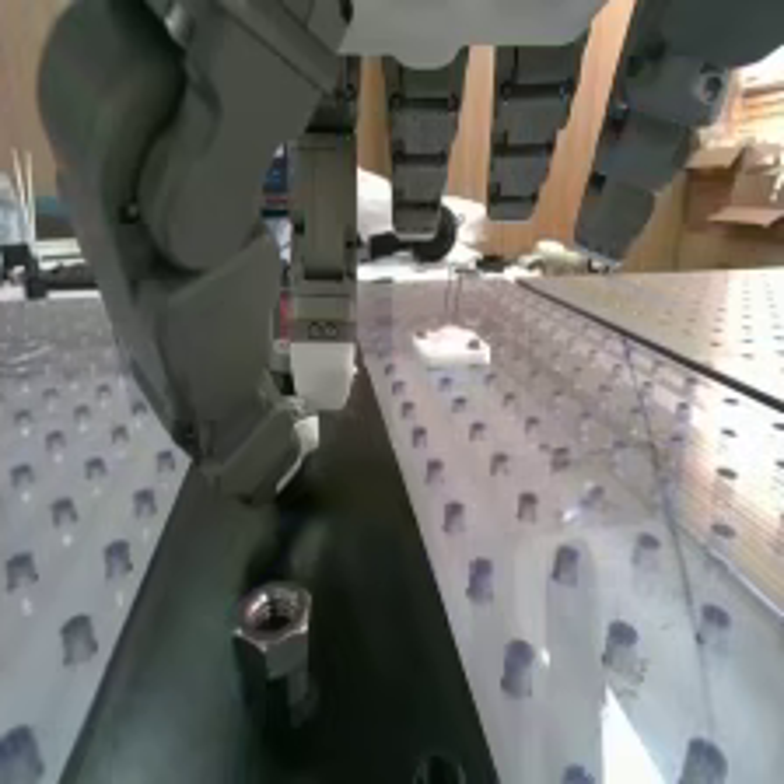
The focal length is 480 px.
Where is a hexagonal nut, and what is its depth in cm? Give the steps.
Location: (274, 617)
Edge pixels: (236, 630), (306, 630)
Span in pixels = 306 - 236 = 70 px
True span ~ 1.2 cm
Depth = focal length * true span / span in pixels = 480 * 1.2 / 70 = 8.2 cm
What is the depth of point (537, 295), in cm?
43.8
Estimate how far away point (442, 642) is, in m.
0.097
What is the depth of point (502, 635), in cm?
10.9
